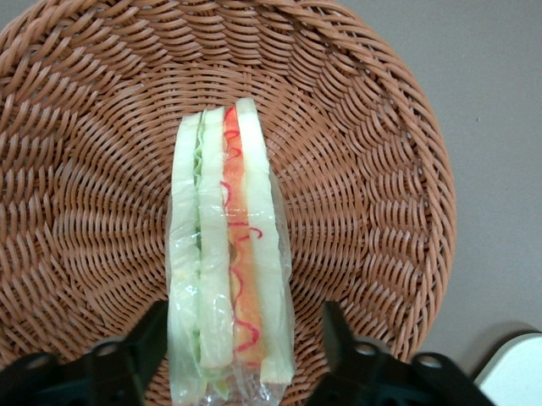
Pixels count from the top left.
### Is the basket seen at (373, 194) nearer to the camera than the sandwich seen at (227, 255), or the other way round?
Between the sandwich seen at (227, 255) and the basket seen at (373, 194), the one more in the foreground is the sandwich.

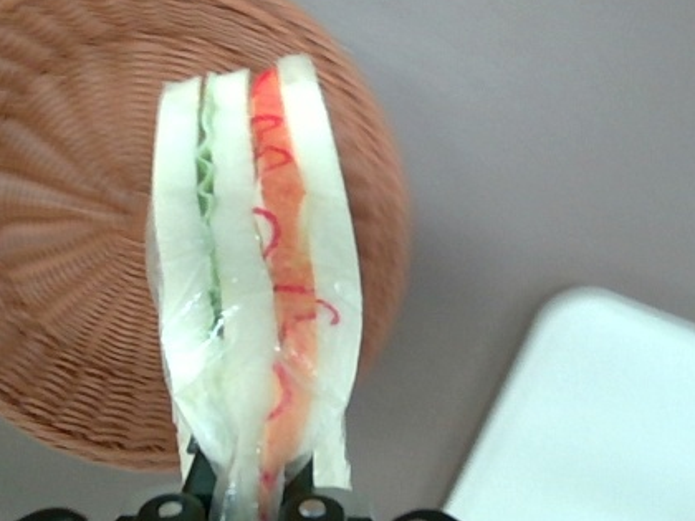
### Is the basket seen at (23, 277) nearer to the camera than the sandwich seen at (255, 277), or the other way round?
Between the sandwich seen at (255, 277) and the basket seen at (23, 277), the one more in the foreground is the sandwich.

